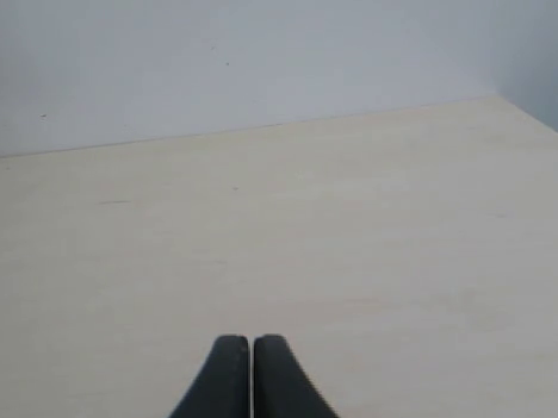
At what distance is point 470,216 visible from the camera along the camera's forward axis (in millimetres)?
483

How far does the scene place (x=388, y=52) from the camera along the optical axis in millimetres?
661

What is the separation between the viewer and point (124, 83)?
2.055 feet

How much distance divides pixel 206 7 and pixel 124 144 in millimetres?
175

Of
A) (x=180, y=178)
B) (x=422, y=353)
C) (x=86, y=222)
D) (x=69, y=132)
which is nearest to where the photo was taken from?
(x=422, y=353)

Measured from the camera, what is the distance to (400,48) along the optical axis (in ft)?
2.169

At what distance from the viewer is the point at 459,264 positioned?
1.404 ft

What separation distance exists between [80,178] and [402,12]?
1.253ft

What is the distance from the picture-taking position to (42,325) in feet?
1.273

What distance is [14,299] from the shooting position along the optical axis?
0.413 meters

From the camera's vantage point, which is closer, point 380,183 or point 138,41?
point 380,183

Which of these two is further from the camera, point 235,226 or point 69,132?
point 69,132

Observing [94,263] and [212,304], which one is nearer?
[212,304]

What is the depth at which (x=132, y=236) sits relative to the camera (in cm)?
48.1

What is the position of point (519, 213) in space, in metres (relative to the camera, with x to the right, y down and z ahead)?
(0.191, 0.004, 0.483)

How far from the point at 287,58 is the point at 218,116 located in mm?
99

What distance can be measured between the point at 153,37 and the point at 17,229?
0.243 meters

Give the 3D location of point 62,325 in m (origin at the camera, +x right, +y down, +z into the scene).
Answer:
(-0.145, 0.078, 0.387)

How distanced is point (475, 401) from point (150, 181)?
36.4cm

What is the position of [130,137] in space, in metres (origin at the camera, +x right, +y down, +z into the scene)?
(-0.168, -0.081, 0.657)

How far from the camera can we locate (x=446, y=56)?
0.674m

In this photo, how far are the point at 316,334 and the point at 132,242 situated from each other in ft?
0.604

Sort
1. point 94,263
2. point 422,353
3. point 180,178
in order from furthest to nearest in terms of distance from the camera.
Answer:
point 180,178
point 94,263
point 422,353
